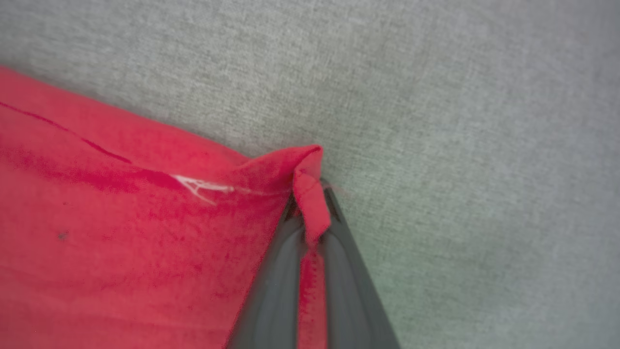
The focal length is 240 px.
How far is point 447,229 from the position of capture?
0.104m

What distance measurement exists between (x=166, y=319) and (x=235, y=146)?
0.241ft

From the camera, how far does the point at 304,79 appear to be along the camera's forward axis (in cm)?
8.8

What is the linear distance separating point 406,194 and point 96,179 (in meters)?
0.116

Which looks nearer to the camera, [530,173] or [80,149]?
[80,149]

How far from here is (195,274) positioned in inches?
3.54

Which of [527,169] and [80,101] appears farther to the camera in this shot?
[527,169]

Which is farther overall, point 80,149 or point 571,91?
point 571,91

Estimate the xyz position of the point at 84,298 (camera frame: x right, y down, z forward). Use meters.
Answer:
(-0.085, 0.048, 0.086)

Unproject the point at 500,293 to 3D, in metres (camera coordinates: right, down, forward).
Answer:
(0.094, 0.060, 0.113)

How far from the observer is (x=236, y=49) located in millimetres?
84

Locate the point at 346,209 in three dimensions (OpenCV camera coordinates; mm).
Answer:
(15, 15, 96)

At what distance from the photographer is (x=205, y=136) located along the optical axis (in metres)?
0.086

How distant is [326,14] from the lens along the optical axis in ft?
0.285

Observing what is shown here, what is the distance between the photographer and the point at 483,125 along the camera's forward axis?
0.100 m

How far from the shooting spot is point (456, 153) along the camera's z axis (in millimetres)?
99

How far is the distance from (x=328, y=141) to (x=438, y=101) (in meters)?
0.049

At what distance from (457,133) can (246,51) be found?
0.090 m

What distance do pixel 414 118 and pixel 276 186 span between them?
0.061m

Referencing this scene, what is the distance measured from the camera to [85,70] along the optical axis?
7.9 cm
